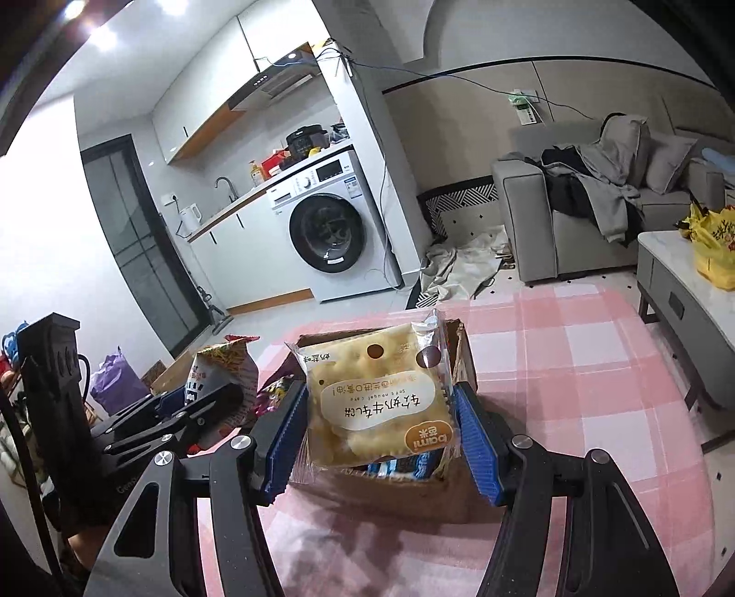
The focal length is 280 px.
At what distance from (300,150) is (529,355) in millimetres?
2585

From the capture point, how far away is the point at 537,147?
2.053 metres

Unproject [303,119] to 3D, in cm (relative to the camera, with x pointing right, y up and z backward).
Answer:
(-78.8, 201.2, -228.5)

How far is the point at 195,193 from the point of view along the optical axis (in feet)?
9.312

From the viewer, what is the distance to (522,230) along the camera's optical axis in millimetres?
1500

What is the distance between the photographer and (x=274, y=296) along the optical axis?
2.843 metres

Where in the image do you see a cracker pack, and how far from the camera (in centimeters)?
(379,404), 11.7 centimeters

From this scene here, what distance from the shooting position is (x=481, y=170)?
2402 mm

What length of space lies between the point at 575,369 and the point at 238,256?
3.033 meters

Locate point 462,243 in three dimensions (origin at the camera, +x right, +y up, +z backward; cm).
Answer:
(82.5, 74.1, -269.0)

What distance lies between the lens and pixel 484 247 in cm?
229.9

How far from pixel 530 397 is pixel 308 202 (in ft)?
6.617

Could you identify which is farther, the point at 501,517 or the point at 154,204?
the point at 154,204

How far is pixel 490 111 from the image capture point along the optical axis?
6.621 ft

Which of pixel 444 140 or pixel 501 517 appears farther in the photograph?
pixel 444 140

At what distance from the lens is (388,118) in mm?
2167

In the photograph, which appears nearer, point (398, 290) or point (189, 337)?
point (398, 290)

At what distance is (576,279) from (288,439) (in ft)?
6.026
